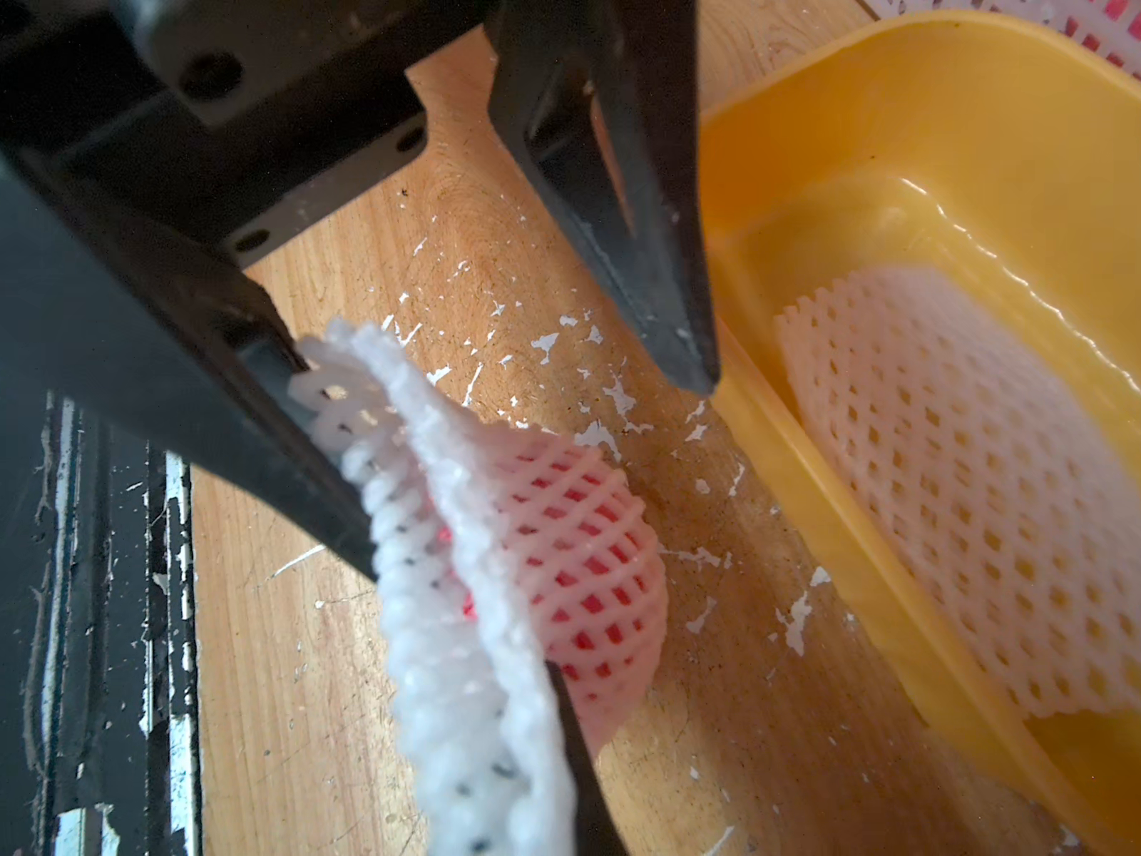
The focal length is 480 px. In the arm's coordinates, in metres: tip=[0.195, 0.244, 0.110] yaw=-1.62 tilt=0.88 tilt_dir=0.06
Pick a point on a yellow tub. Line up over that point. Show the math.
Yellow tub: at (953, 144)
Where the gripper would land: (531, 690)
Offset right in the picture ≈ 0.174 m
Offset up in the picture ≈ 0.192 m
Picture right, in the arm's axes = (cos(yaw), sin(yaw)) = (cos(-1.62), sin(-1.62)) = (-0.049, -0.999)
Picture up, in the arm's axes = (-sin(yaw), cos(yaw)) = (0.999, -0.049)
Move = offset right × picture right + offset up × picture up = 0.174 × (-0.049, -0.999) + 0.192 × (0.999, -0.049) = (0.183, -0.183) m
Target = tip + move = (0.195, 0.244) + (0.183, -0.183) = (0.378, 0.061) m
Length of the move = √(0.183² + (-0.183)²) = 0.259 m
Lined up before moving (within 0.02 m)? 0.259 ≥ 0.02, so no
